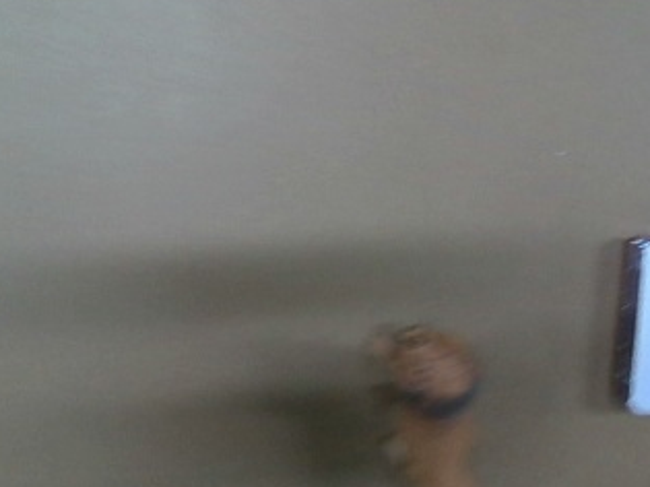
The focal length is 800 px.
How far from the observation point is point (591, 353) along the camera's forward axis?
1.284 ft

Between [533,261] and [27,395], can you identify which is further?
[533,261]

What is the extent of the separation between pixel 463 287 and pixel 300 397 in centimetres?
9.2

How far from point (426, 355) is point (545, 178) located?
11.8cm

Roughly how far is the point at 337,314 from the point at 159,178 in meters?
0.10

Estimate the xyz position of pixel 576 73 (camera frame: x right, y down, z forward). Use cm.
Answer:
(11.8, -8.0, 37.1)

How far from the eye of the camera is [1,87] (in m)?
0.33

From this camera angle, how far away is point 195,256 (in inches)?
13.98

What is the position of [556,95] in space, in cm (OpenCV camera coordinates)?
(10.8, -6.9, 37.1)

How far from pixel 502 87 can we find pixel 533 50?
23 millimetres

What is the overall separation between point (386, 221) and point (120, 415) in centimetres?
14.8

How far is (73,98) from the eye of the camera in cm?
33.8

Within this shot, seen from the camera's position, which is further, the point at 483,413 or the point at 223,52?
the point at 483,413

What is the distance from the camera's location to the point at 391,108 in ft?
1.18

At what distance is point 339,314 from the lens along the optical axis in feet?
1.21

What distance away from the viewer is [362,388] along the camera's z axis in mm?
375

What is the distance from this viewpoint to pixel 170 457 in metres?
0.36

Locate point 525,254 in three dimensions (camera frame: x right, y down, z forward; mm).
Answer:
(96, 5, 379)

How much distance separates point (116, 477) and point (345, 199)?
163 millimetres

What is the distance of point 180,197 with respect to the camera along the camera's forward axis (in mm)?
351

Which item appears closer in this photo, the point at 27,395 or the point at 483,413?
the point at 27,395
